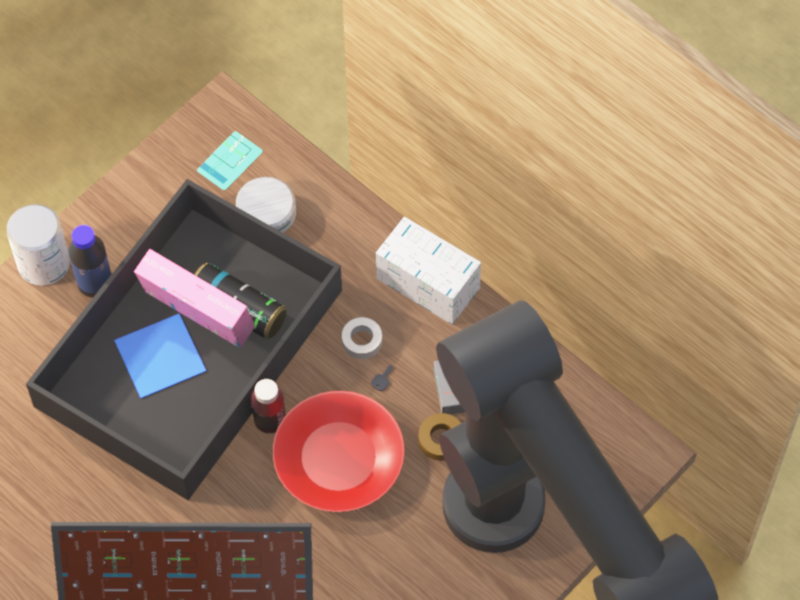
the bottle at (x=88, y=260) z-depth (centimeters) ... 321
the spot at pixel (x=375, y=471) z-depth (centimeters) ... 317
the spot at pixel (x=593, y=480) z-depth (centimeters) ... 277
the spot at pixel (x=213, y=221) z-depth (centimeters) ... 336
